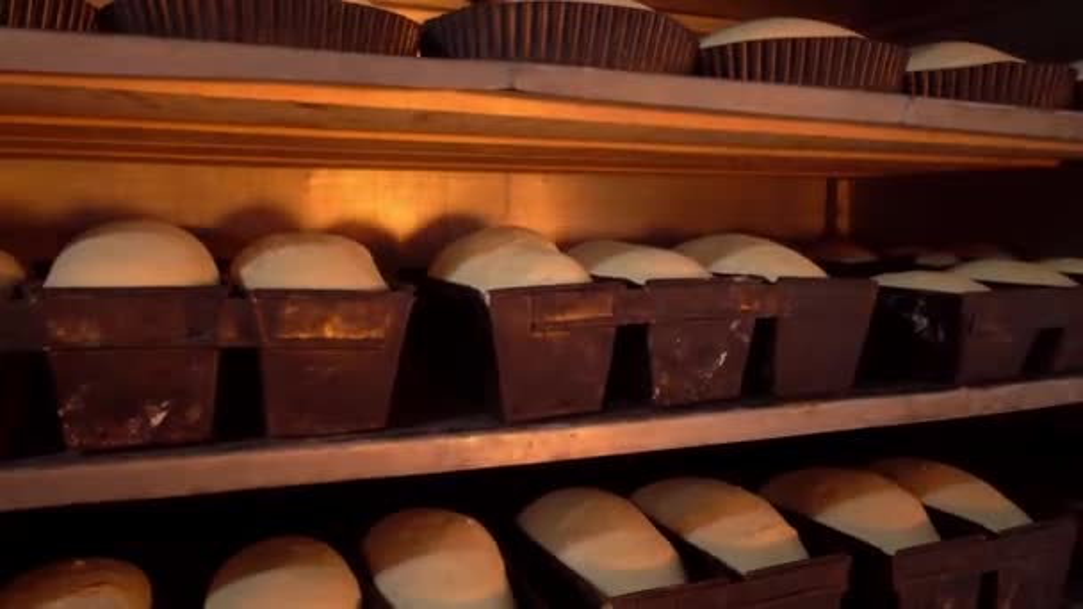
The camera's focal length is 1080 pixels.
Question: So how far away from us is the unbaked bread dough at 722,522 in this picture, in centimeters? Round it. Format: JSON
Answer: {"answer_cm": 83}

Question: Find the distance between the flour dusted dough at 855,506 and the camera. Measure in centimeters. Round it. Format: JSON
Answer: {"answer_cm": 87}

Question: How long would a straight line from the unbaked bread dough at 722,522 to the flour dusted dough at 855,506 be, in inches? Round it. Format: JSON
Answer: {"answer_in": 5}

